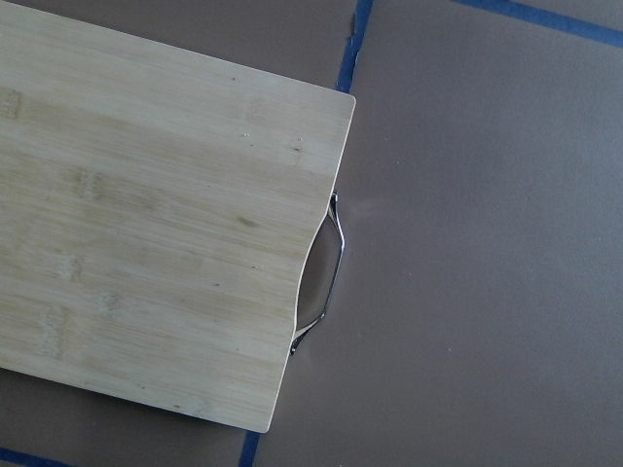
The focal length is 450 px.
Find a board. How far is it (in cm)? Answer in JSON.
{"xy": [167, 172], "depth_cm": 29.9}
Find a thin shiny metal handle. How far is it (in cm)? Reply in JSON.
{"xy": [332, 213], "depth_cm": 31.4}
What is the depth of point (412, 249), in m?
0.319
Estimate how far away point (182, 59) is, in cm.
29.5
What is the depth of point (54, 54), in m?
0.293
